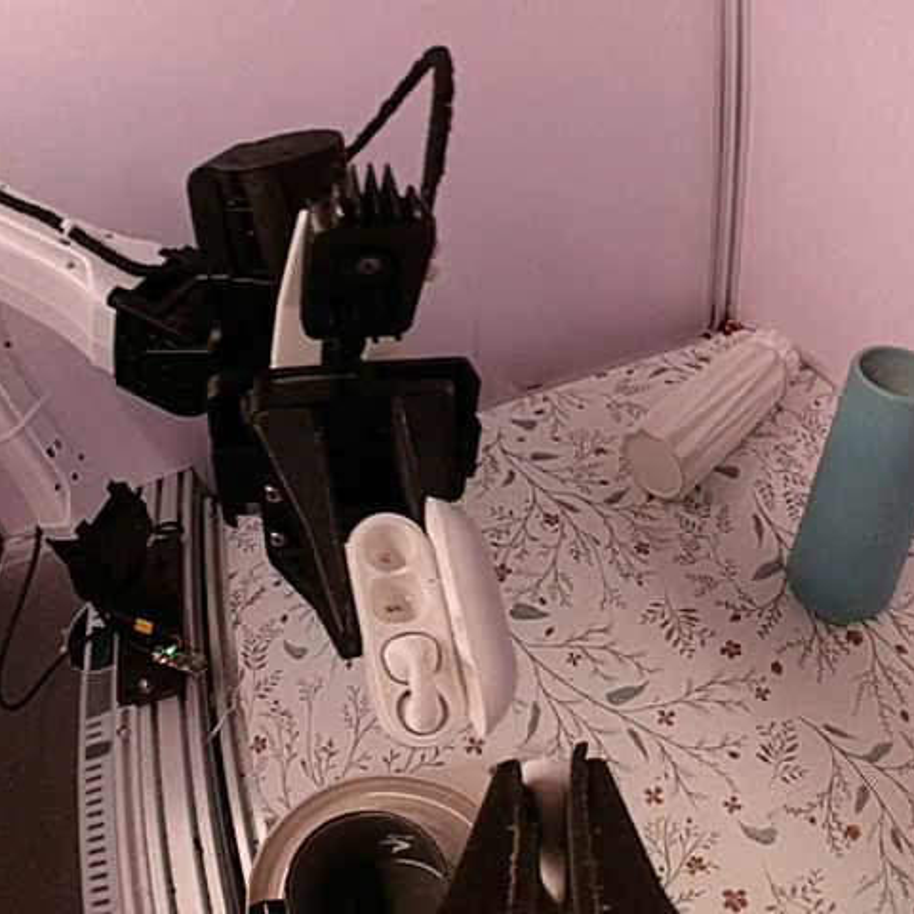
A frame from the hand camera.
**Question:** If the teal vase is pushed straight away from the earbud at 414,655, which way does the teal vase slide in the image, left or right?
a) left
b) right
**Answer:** b) right

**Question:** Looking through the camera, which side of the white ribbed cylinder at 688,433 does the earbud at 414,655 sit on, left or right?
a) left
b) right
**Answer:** a) left

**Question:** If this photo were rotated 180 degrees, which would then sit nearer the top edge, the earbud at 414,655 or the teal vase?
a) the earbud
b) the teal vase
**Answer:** a) the earbud

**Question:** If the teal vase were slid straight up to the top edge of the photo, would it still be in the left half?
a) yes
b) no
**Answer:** b) no

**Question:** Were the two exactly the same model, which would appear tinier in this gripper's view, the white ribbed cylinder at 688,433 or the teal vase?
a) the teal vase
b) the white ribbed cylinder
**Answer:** b) the white ribbed cylinder

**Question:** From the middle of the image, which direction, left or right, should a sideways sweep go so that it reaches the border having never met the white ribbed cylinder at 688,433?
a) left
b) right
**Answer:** a) left

